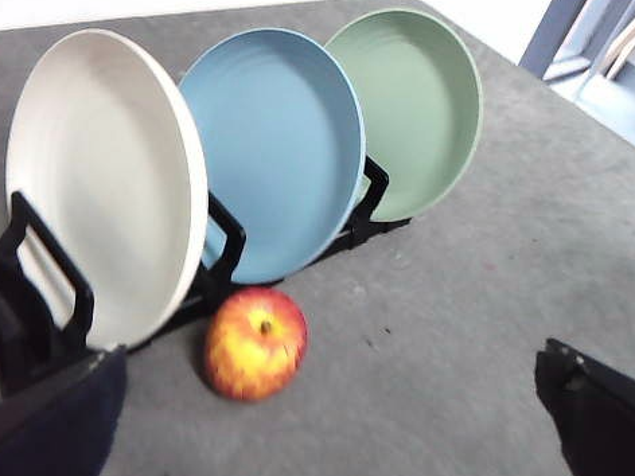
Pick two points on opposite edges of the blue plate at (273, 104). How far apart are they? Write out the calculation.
True size ~ 19.3 cm
Opposite edges: (251, 32), (314, 258)
Apparent size = sqrt((314 - 251)**2 + (258 - 32)**2) = 235 px
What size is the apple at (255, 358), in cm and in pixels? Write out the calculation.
True size ~ 7.7 cm
Opposite edges: (255, 288), (255, 400)
Apparent size = 400 - 288 = 112 px
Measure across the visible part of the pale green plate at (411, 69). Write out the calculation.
True size ~ 18.7 cm
Opposite edges: (388, 9), (439, 198)
Apparent size = sqrt((439 - 388)**2 + (198 - 9)**2) = 196 px
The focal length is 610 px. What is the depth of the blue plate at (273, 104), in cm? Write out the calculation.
Depth = focal length * true size / apparent size = 610 * 19.3 / 235 = 50.1 cm
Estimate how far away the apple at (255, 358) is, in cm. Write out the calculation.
Depth = focal length * true size / apparent size = 610 * 7.7 / 112 = 41.9 cm
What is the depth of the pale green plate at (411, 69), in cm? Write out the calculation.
Depth = focal length * true size / apparent size = 610 * 18.7 / 196 = 58.2 cm
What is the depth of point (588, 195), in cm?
79.6
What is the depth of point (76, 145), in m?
0.452
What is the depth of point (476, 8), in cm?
137.8
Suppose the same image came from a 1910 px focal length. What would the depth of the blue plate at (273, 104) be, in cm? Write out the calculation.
Depth = focal length * true size / apparent size = 1910 * 19.3 / 235 = 156.9 cm
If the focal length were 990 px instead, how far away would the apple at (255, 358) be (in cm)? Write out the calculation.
Depth = focal length * true size / apparent size = 990 * 7.7 / 112 = 68.1 cm
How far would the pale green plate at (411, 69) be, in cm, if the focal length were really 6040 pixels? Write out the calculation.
Depth = focal length * true size / apparent size = 6040 * 18.7 / 196 = 576.3 cm
